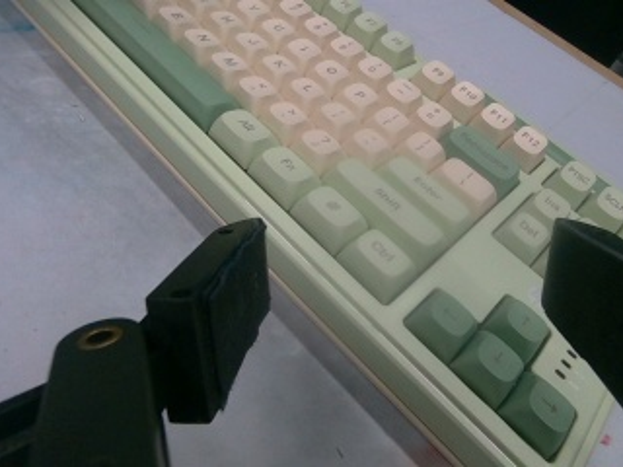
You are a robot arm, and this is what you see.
Which should a helper touch first if told to work through the objects from right to left in this photo, the Ctrl key located at (374, 259) or the green space bar? Answer: the Ctrl key
Scanning the photo bottom row first and moving up, which gets encountered earlier, the Ctrl key located at (374, 259) or the green space bar? Answer: the Ctrl key
Where would you grab the green space bar, its right or left side, to pull it in toward the middle of the image? Answer: right
If a banner gradually covered the image from the bottom up, which of the green space bar or the Ctrl key located at (374, 259) would be hidden first? Answer: the Ctrl key
